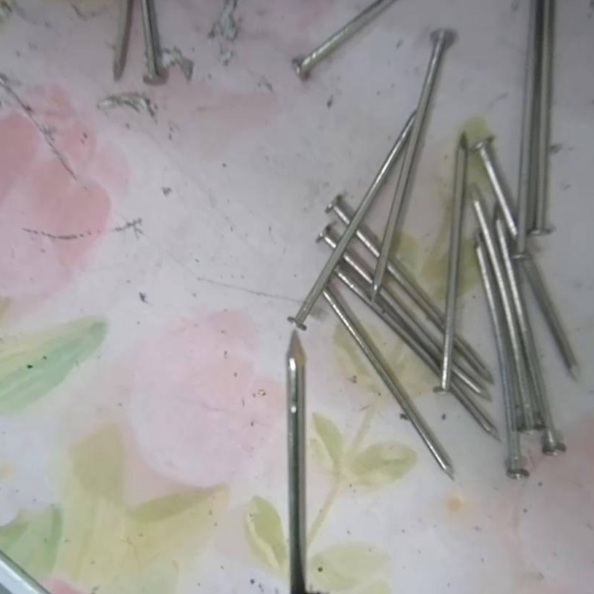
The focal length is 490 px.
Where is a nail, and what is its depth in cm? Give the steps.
Pixel: (331, 296)
Endpoints: (327, 289), (453, 473)
Span in the image = √((453 - 327)² + (473 - 289)²) = 223 px
Real span ≈ 7.2 cm
Depth = focal length × real span / span in the image = 490 × 7.2 / 223 = 15.8 cm
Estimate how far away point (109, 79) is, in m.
0.168
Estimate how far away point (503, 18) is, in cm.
14.4
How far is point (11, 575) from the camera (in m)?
0.206
